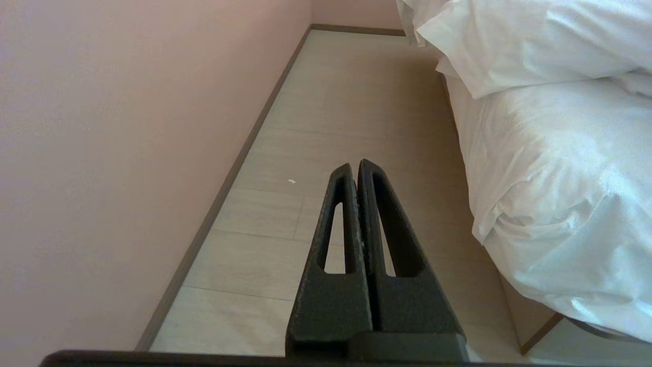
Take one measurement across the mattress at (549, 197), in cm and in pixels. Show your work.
Physical span ≈ 36.8 cm
Edge pixels: (549, 84), (549, 307)
Span in pixels = 307 − 84 = 223 px
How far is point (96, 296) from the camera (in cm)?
58.2
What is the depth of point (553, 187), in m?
0.45
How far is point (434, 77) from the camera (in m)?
1.71
